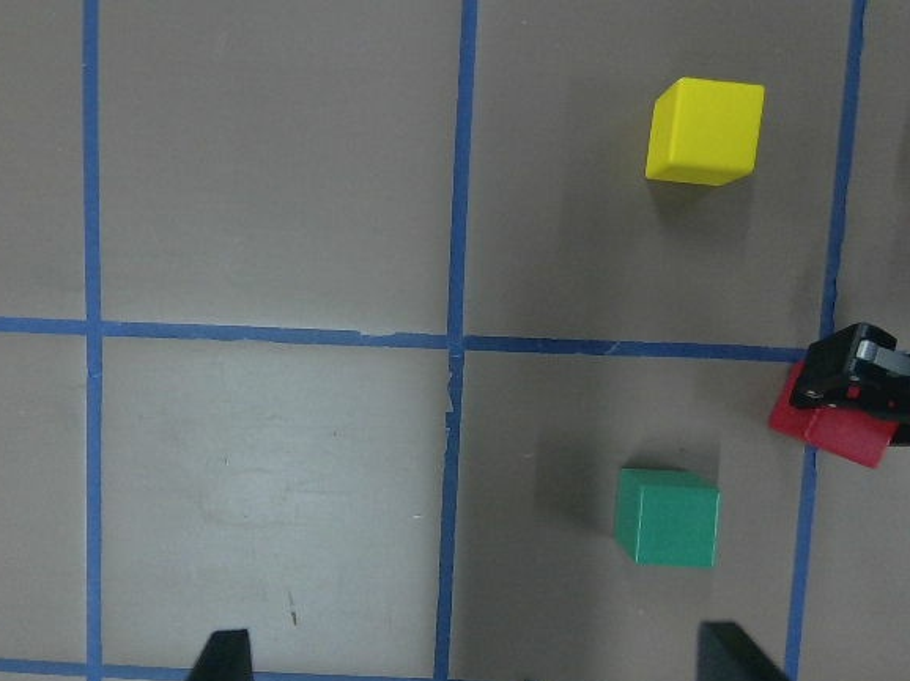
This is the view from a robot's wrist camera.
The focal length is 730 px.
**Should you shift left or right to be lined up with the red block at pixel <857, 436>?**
right

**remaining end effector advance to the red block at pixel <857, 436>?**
around 276 mm

